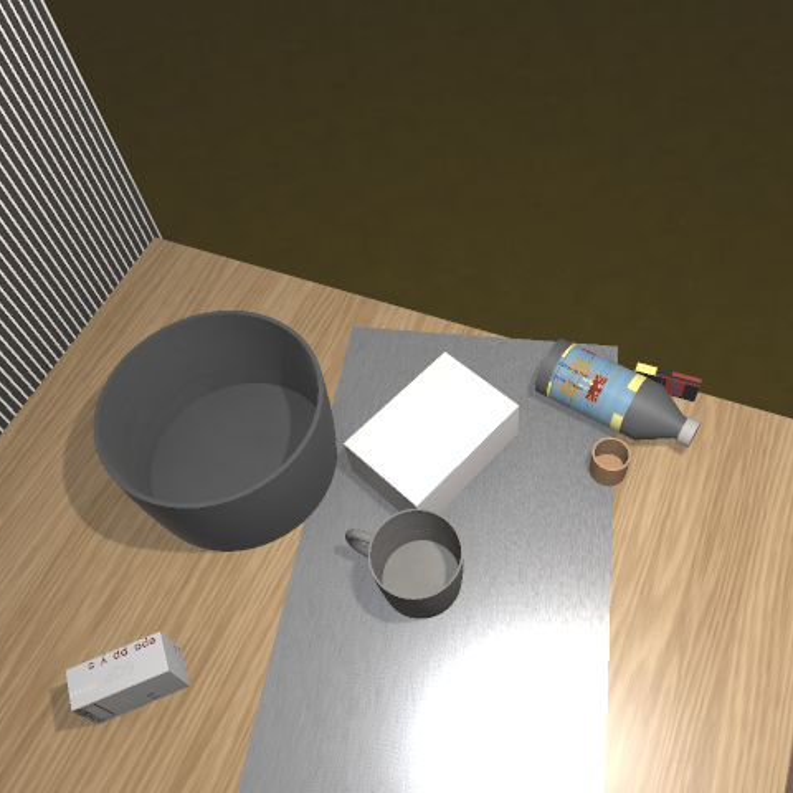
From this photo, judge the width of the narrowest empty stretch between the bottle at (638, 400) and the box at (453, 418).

4.4 cm.

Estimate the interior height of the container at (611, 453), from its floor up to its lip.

3.2 cm.

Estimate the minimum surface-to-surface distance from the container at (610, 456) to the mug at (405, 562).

16.8 cm.

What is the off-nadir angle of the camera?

33 deg.

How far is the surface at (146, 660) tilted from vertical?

90 deg.

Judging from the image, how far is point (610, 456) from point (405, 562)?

24.8 cm.

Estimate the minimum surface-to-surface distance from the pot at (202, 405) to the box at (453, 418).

1.3 cm.

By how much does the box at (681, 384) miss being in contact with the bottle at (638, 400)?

1.1 cm.

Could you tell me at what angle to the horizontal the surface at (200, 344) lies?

88 deg.

